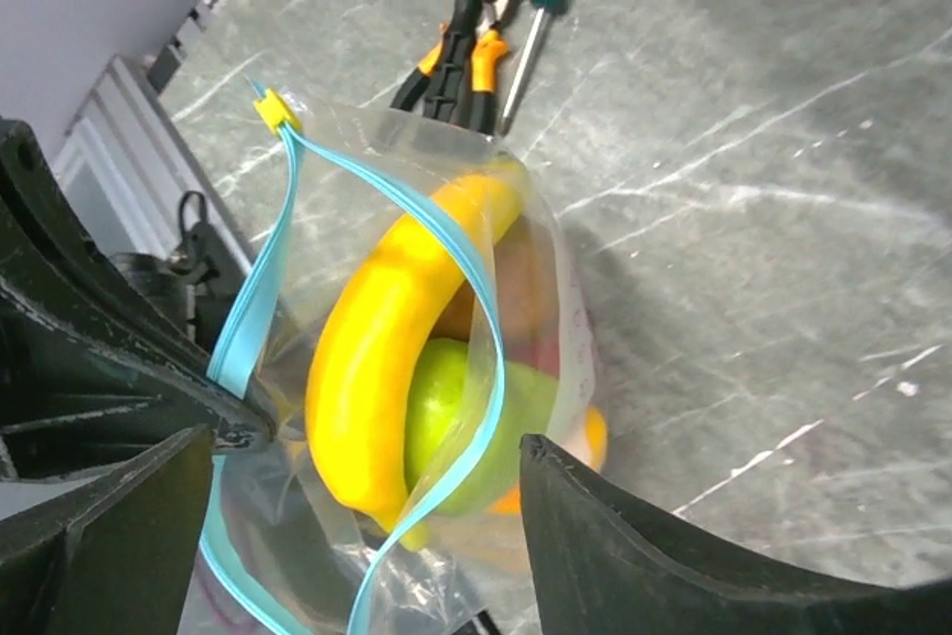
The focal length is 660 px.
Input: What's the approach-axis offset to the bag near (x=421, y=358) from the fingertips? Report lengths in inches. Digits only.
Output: 3.3
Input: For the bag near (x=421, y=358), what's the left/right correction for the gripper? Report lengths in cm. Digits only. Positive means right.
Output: 1.9
